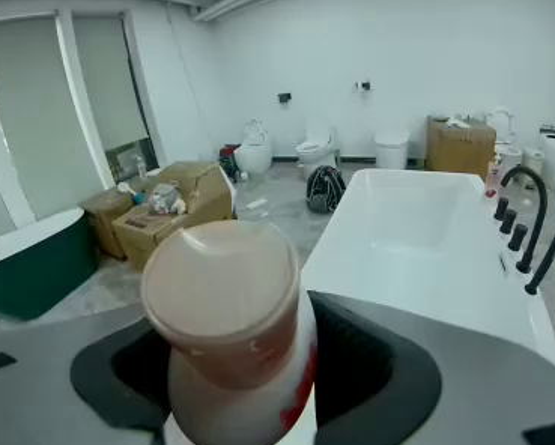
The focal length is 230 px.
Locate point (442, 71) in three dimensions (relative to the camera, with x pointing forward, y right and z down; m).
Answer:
(1.929, 1.932, -1.610)

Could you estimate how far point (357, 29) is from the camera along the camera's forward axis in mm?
2058

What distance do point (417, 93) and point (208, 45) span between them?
3.016 metres

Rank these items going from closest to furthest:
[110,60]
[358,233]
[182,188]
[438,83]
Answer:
[358,233], [182,188], [110,60], [438,83]

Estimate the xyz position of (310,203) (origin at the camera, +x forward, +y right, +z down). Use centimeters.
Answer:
(210.7, 30.9, -17.1)

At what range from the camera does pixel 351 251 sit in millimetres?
1126

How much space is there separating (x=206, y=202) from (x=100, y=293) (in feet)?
3.653

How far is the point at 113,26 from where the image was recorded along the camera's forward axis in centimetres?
160.9

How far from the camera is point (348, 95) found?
2.569 metres

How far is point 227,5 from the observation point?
2134 millimetres

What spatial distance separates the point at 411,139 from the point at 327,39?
1.641 metres

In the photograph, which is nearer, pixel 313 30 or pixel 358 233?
pixel 358 233

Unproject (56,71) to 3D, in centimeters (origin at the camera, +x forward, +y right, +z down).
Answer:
(123.5, -205.6, -133.0)

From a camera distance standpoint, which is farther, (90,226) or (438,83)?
(438,83)

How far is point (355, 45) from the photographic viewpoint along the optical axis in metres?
2.182

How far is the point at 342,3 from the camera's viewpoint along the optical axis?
1.934 meters

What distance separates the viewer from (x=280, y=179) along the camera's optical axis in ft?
9.470

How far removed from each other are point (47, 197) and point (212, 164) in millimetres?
1654

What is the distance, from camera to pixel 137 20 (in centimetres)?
172.9

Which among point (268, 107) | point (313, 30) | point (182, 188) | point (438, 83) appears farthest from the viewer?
point (268, 107)

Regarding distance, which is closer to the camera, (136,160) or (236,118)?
(136,160)

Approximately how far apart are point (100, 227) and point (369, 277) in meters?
2.047

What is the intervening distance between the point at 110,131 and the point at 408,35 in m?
3.619
